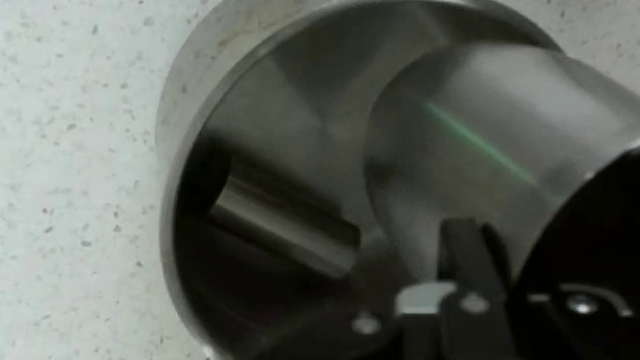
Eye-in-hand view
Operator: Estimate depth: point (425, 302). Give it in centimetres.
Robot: approximately 13.5 cm
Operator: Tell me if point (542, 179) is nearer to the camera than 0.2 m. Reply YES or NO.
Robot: YES
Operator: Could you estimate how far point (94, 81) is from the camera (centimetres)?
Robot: approximately 33.3 cm
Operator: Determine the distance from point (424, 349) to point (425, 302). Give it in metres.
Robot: approximately 0.014 m
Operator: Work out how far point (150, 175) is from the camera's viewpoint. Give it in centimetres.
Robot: approximately 35.7 cm
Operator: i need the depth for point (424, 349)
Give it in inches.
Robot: approximately 4.8 in
